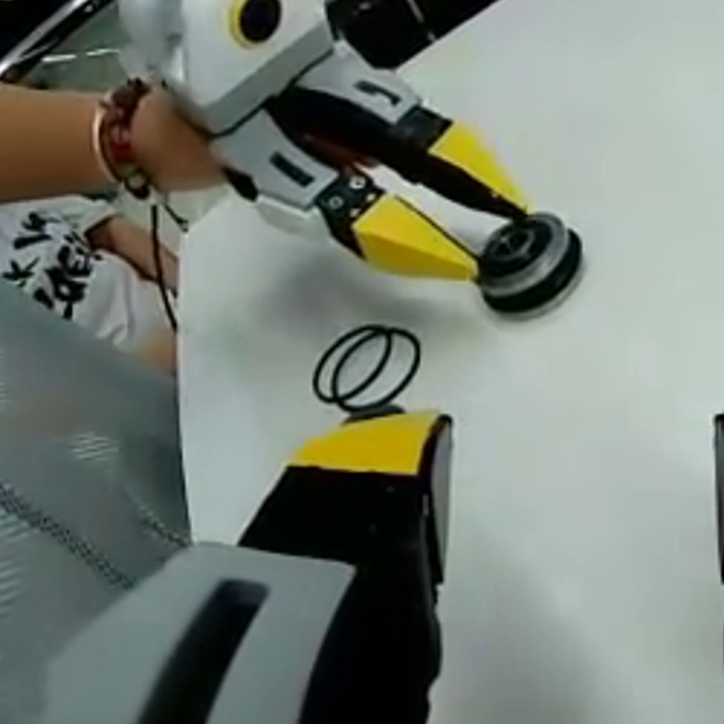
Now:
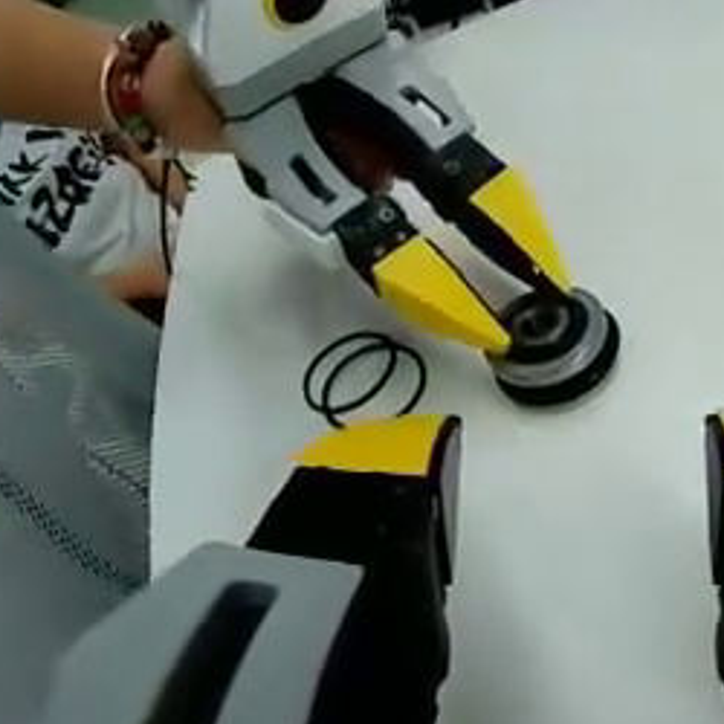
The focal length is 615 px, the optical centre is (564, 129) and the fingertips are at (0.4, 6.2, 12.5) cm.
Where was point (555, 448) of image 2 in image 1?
[535, 359]
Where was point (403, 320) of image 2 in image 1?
[388, 276]
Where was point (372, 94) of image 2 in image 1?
[331, 92]
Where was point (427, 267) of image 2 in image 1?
[400, 219]
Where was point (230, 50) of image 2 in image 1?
[207, 75]
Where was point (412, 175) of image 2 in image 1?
[377, 151]
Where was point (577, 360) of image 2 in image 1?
[543, 266]
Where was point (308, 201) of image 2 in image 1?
[290, 186]
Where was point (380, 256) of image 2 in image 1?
[357, 215]
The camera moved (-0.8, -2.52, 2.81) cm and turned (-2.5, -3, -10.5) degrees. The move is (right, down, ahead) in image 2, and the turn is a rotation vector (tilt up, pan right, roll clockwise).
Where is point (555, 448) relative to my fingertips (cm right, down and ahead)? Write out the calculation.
In image 1: (535, 359)
Lens distortion: too large to triangulate
Depth by eye ≈ 16.9 cm
Right of the camera ≈ -0.3 cm
Down from the camera ≈ 9.7 cm
From the fingertips = (right, down, depth) - fingertips = (-0.3, 9.7, 16.9) - (0.4, 6.2, 12.5) = (-0.7, 3.5, 4.4) cm
Between the fingers? no
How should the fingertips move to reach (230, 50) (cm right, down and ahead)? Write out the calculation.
In image 1: (207, 75)
Lens distortion: too large to triangulate
Depth by eye ≈ 18.8 cm
Right of the camera ≈ -11.5 cm
Down from the camera ≈ -2.7 cm
From the fingertips = (right, down, depth) - fingertips = (-11.5, -2.7, 18.8) - (0.4, 6.2, 12.5) = (-11.9, -8.9, 6.3) cm
Between the fingers? no
